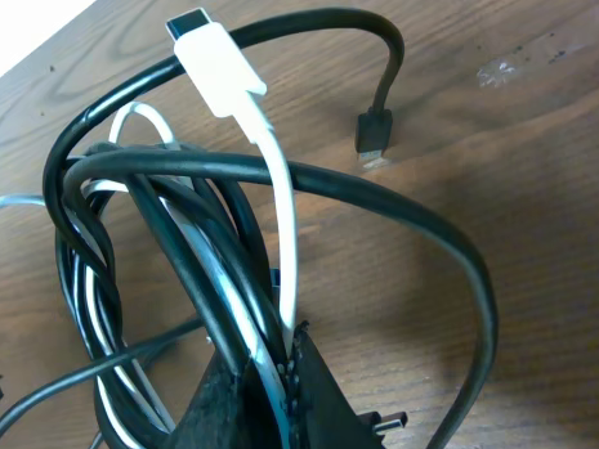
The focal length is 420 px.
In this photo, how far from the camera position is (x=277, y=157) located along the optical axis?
0.278 feet

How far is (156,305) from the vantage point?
252 millimetres

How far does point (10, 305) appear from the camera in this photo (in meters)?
0.32

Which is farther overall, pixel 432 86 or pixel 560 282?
pixel 432 86

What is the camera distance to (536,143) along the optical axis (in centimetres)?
19.2

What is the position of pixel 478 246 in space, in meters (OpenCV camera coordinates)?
(0.076, 0.009, 0.188)

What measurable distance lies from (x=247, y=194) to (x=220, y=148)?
45mm

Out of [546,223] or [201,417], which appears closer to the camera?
[201,417]

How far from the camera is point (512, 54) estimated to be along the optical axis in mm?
210

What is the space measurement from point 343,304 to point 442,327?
4.5 centimetres

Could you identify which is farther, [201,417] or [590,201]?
[590,201]

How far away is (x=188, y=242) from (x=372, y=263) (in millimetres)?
129

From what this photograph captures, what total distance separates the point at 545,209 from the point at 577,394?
71 millimetres

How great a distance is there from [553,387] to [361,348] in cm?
7.2

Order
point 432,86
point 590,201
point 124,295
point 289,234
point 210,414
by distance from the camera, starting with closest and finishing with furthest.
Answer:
point 210,414 → point 289,234 → point 590,201 → point 432,86 → point 124,295

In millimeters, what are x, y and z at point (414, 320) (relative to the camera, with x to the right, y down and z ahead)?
(49, 42, 189)

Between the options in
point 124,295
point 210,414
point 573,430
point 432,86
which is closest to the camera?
point 210,414

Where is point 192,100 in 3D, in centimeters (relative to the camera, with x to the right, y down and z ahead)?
(-7.9, -9.1, 30.0)

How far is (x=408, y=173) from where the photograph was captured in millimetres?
212

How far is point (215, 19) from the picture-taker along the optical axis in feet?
1.05

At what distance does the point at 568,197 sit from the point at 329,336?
0.381 ft

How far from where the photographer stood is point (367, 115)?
23.0 cm

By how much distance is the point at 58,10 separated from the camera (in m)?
0.42
